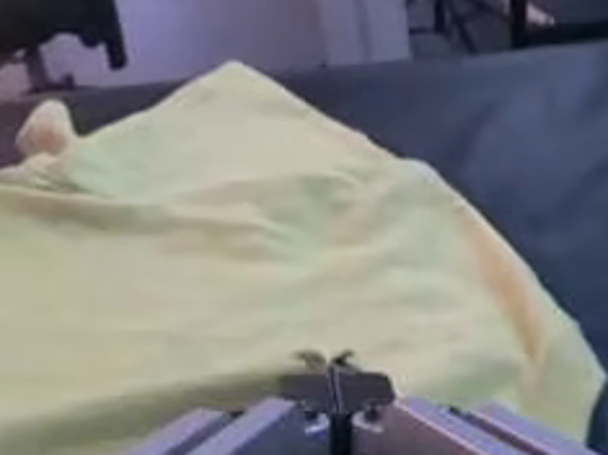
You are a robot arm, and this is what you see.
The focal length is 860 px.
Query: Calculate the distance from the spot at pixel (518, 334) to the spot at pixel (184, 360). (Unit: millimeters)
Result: 116mm or so.
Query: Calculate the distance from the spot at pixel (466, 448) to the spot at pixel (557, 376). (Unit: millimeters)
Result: 102mm or so.
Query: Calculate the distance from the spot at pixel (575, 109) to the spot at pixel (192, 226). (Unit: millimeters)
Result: 193mm or so.
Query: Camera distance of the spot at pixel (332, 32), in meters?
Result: Roughly 1.126m from the viewpoint.
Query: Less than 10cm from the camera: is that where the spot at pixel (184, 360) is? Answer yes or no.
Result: No.
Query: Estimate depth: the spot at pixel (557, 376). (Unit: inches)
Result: Roughly 10.5in.
